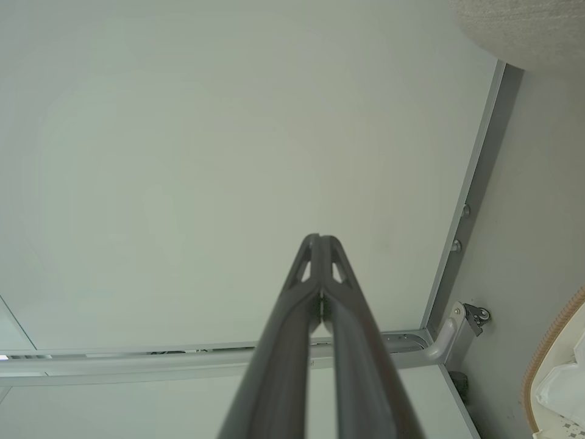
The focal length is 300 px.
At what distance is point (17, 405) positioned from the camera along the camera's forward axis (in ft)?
2.40

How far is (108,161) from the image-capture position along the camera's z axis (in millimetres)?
616

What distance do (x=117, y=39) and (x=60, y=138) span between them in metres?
0.22

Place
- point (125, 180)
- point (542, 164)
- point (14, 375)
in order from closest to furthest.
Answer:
point (542, 164) → point (125, 180) → point (14, 375)

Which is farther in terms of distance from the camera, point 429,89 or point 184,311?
point 184,311

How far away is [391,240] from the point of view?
2.449ft

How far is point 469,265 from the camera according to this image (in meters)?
0.77

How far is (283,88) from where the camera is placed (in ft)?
1.86

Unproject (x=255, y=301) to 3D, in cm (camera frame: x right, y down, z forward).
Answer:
(-9.9, 22.4, 82.4)

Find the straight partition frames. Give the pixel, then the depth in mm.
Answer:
(469, 161), 643 mm

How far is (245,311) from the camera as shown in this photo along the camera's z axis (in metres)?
0.84

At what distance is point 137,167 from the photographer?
62.6 cm

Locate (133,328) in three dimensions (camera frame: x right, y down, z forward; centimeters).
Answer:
(-44.4, 30.7, 85.9)

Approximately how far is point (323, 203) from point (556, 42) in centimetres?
51.8

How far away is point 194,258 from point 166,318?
0.23 m

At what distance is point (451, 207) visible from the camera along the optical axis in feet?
2.30

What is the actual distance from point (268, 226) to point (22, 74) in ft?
1.75
